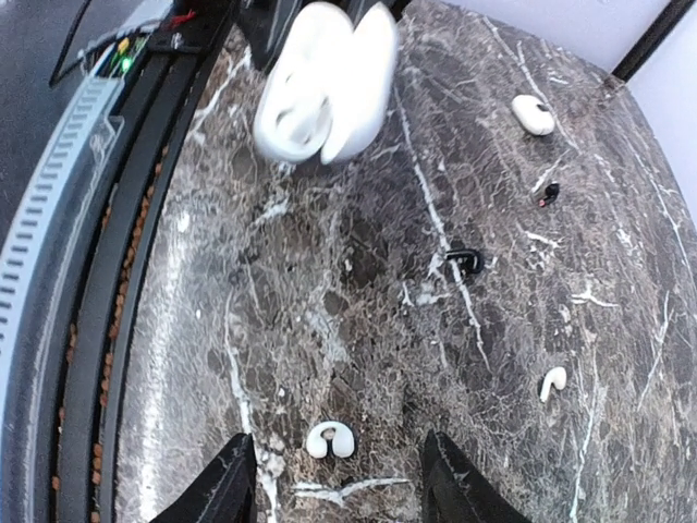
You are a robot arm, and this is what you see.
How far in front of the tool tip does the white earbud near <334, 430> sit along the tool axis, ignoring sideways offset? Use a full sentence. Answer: Along where the gripper points, the separation between its tips and the white earbud near <334, 430> is 8.3 centimeters.
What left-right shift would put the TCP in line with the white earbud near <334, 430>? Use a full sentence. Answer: The off-center distance of the white earbud near <334, 430> from the gripper centerline is 0.3 centimeters to the left.
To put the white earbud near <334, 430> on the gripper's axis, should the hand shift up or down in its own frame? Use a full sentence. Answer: In the gripper's frame, pointing straight at the white earbud near <334, 430> requires the gripper to move down.
